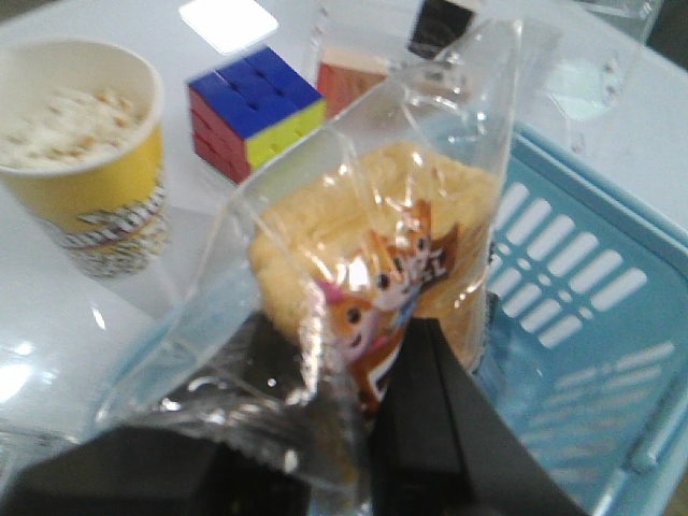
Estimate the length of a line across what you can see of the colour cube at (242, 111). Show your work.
True size: about 12.5 cm
Edge pixels: (194, 146), (297, 73)
Size in the image = sqrt((297 - 194)^2 + (146 - 73)^2) = 126 px
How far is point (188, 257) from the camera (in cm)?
48.0
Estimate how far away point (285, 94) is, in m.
0.471
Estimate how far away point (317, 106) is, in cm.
47.4
